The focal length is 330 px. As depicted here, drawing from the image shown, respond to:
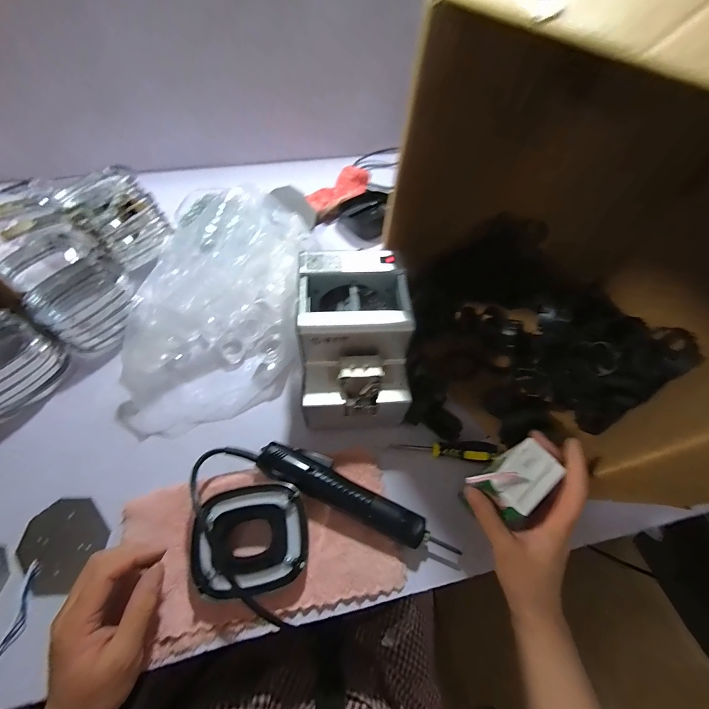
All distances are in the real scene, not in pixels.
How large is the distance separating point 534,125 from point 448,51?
0.181 metres

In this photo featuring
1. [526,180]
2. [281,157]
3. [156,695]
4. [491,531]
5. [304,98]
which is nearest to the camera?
[491,531]

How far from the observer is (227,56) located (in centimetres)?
64.1

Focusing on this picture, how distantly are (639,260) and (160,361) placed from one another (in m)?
0.687

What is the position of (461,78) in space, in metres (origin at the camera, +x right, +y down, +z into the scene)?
(0.177, -0.454, 0.536)

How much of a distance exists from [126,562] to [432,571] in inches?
11.58

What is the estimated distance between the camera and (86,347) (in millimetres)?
441

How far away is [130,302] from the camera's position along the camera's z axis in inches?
17.98

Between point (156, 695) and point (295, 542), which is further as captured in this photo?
point (156, 695)

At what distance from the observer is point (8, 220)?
1.715 ft

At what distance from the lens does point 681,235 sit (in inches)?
16.19

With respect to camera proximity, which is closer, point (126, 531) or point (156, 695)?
point (126, 531)

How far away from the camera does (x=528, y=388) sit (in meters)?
0.423

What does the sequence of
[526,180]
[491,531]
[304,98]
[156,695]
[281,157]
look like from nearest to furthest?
[491,531]
[156,695]
[526,180]
[304,98]
[281,157]

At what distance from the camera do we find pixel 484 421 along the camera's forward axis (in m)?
0.427

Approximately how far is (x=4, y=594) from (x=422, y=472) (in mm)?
452

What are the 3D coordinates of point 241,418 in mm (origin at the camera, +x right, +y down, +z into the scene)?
(-150, 85, 433)

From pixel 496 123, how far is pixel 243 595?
0.755 m

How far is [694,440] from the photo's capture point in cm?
22.2

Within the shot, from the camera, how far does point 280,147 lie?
81.1 cm

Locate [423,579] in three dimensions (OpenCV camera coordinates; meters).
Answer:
(0.074, 0.241, 0.348)

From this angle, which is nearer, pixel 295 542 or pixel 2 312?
pixel 295 542

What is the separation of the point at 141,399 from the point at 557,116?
751 mm
